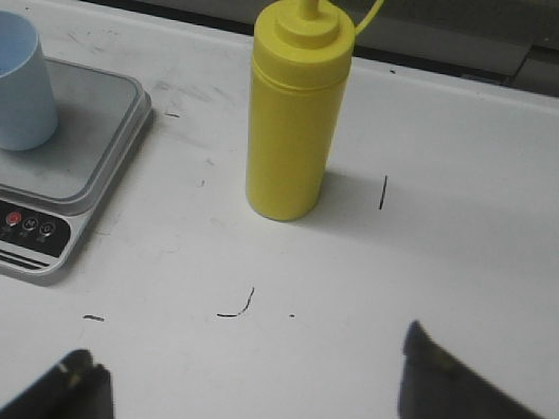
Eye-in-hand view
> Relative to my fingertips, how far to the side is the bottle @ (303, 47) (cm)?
3.0 centimeters right, roughly.
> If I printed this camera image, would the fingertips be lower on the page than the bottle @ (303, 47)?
Yes.
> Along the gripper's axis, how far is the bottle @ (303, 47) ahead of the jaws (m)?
0.224 meters more.
